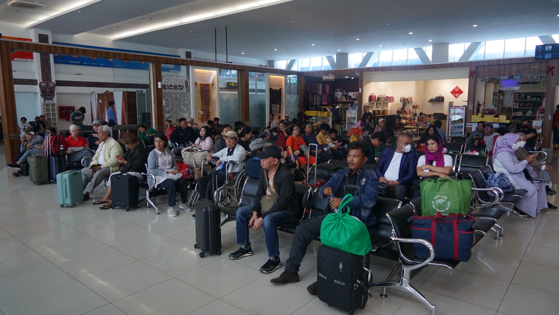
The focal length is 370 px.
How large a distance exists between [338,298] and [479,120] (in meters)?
12.6

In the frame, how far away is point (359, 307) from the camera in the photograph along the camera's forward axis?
286 centimetres

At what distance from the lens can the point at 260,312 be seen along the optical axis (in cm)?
291

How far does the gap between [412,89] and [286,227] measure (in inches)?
642

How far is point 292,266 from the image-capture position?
3.34 meters

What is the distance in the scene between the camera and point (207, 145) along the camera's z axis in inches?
297

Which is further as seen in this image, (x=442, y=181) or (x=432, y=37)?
(x=432, y=37)

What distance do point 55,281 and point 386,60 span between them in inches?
674

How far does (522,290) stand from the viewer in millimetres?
3225

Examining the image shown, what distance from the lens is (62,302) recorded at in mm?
3078

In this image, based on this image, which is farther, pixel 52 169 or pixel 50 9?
pixel 50 9

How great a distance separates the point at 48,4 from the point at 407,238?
37.7ft

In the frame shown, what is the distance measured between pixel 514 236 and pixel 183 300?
4023 millimetres

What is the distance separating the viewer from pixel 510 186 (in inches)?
205

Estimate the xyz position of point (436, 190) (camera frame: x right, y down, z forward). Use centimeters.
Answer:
(144, 30, 338)

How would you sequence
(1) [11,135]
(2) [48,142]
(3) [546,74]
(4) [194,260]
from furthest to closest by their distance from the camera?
(3) [546,74]
(1) [11,135]
(2) [48,142]
(4) [194,260]

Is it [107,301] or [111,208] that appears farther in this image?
[111,208]

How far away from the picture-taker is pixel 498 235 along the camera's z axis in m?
4.59

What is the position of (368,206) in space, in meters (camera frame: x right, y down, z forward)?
(0.81, 0.44, 3.35)

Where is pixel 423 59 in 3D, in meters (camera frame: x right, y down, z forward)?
(6.44, -4.37, 16.54)

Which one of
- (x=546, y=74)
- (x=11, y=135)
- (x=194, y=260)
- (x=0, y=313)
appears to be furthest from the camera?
(x=546, y=74)

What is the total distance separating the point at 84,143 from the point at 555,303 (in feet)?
27.7

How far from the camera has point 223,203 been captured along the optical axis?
20.4ft
